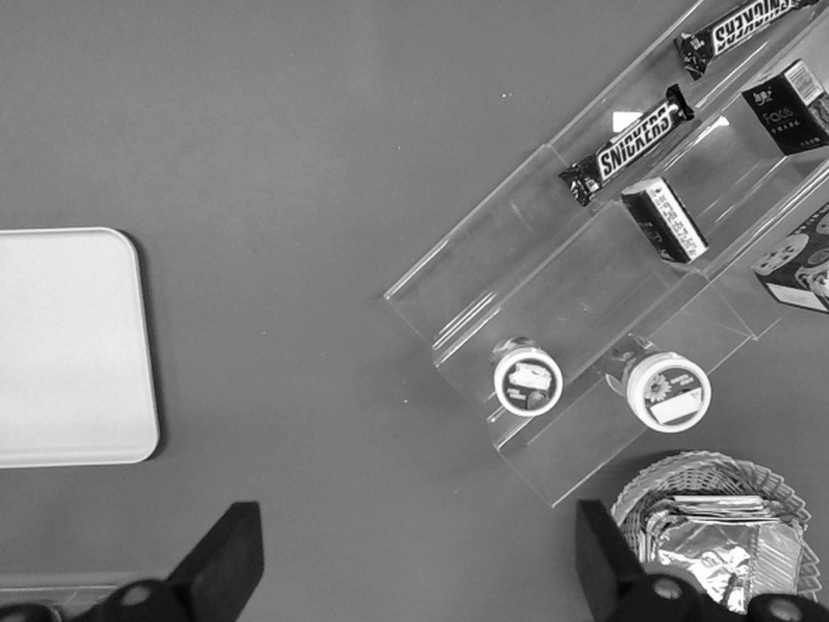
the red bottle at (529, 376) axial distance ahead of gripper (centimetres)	28.0
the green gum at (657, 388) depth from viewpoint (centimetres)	37.4
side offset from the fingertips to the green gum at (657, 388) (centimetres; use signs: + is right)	14.8
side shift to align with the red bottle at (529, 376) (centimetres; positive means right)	6.8
